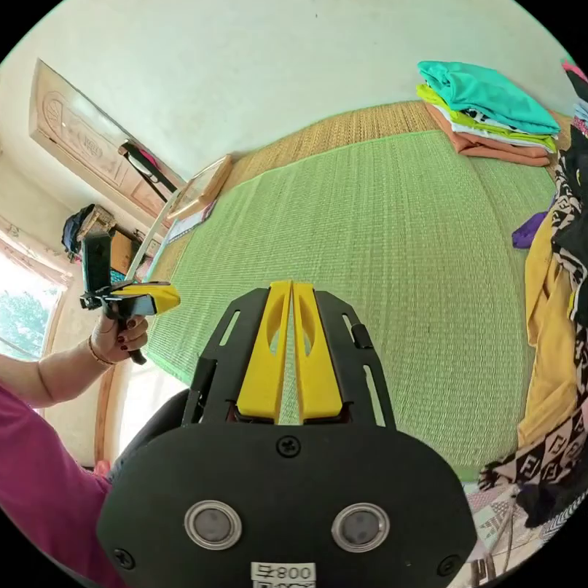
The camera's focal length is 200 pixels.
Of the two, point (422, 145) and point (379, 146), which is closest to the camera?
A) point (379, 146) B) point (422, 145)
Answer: B)
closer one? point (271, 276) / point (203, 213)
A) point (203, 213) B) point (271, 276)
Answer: B)
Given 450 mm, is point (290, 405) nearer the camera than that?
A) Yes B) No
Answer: A)
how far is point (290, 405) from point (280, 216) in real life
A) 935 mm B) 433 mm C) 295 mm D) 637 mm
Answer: B)
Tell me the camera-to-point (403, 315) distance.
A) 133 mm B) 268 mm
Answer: B)
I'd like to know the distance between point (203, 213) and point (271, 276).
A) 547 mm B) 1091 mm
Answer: A)
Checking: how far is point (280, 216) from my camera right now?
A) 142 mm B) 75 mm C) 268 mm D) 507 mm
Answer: D)
